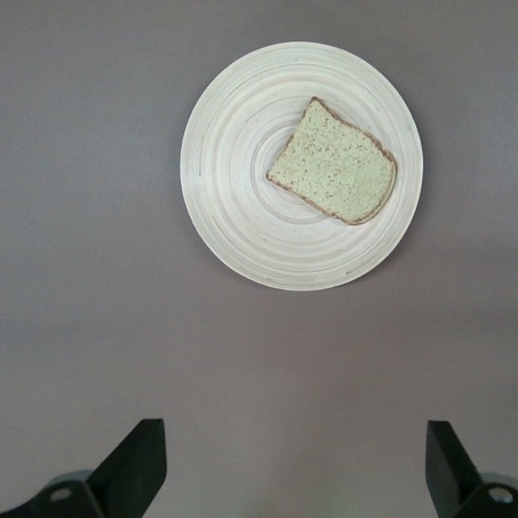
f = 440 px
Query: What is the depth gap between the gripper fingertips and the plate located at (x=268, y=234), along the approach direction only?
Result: approx. 43.2 cm
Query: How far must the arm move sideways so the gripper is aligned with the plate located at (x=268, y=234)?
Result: 6.4 cm to the left
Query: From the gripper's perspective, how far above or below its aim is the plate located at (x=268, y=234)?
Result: 8.3 cm up
